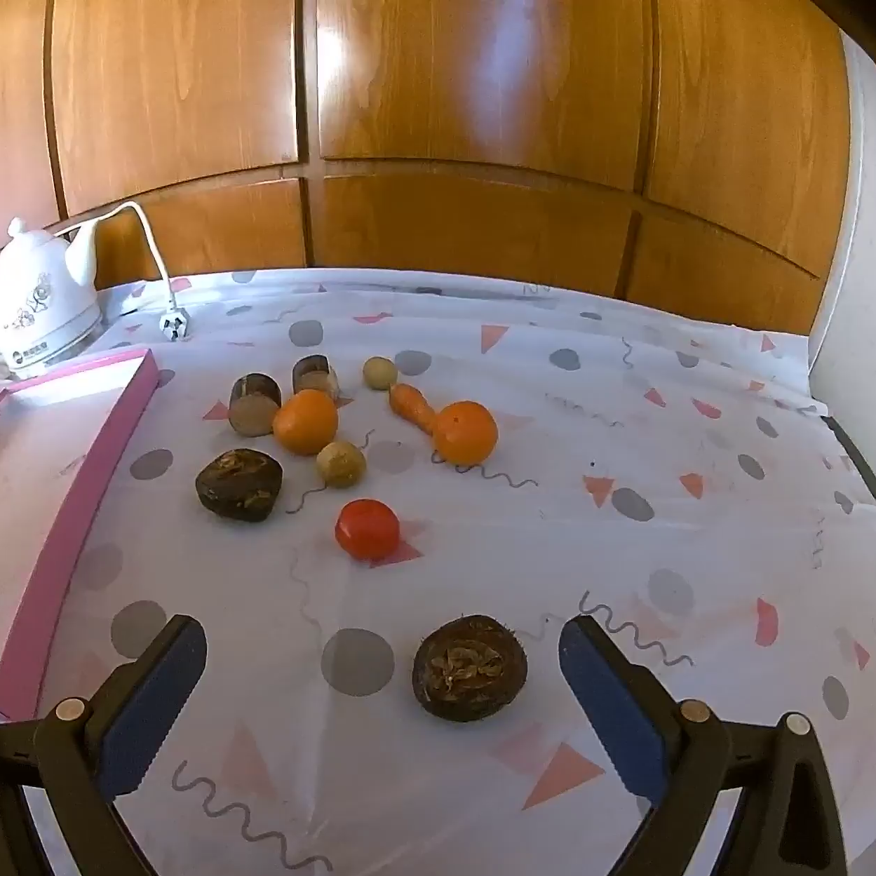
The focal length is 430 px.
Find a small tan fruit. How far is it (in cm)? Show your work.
Pixel: (342, 463)
Endpoints: (316, 464), (365, 464)
Span in the image = 365 − 316 = 49 px
Actual span ≈ 2.7 cm
Depth = focal length × actual span / span in the image = 430 × 2.7 / 49 = 23.7 cm
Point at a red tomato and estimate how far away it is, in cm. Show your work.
Pixel: (365, 530)
Endpoints: (335, 529), (399, 529)
Span in the image = 399 − 335 = 64 px
Actual span ≈ 3.0 cm
Depth = focal length × actual span / span in the image = 430 × 3.0 / 64 = 20.2 cm
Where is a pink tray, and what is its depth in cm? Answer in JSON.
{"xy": [19, 517], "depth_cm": 21.3}
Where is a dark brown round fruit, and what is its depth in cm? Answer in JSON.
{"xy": [470, 666], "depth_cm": 14.4}
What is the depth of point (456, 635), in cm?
15.5
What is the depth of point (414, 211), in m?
0.414
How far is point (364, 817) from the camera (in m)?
0.120
